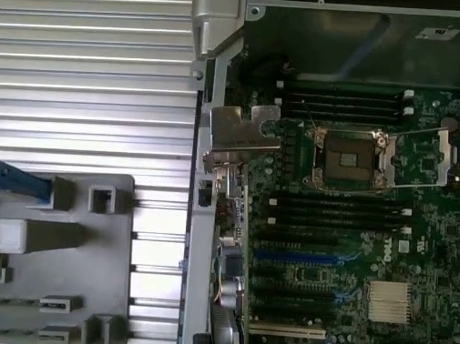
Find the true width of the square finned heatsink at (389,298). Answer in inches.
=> Roughly 1.8 inches.
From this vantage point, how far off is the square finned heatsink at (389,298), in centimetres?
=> Roughly 39.1 centimetres.
